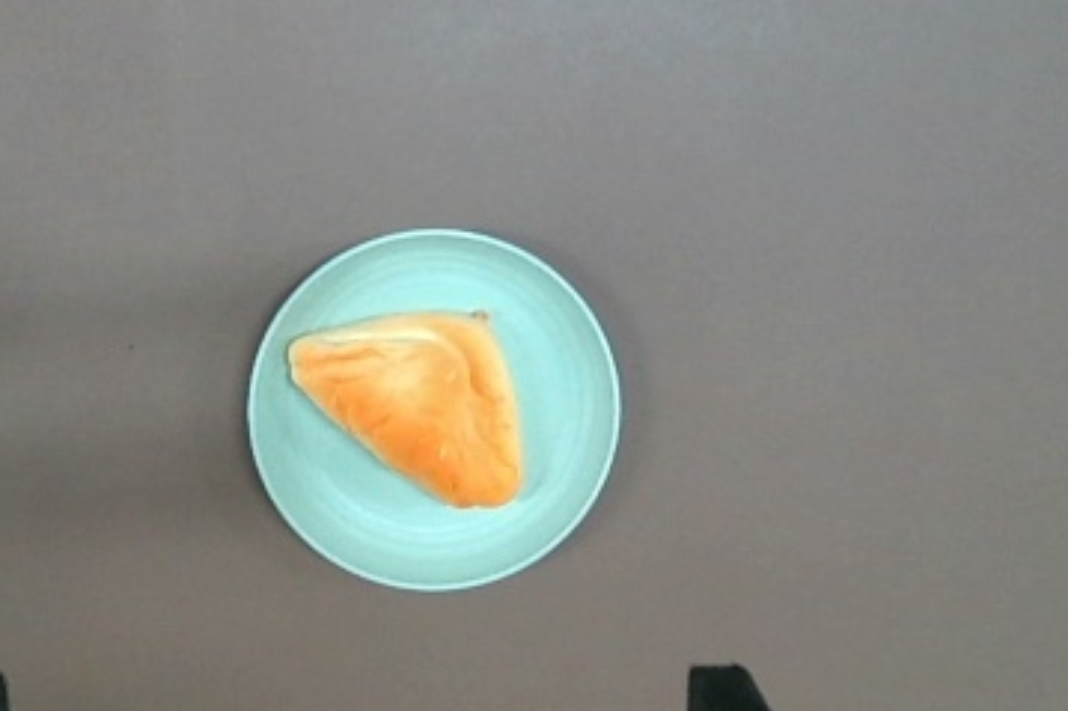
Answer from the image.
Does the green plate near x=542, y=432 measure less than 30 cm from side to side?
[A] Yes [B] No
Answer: [A] Yes
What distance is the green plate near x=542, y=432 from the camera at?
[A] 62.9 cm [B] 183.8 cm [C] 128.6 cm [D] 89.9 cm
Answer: [A] 62.9 cm
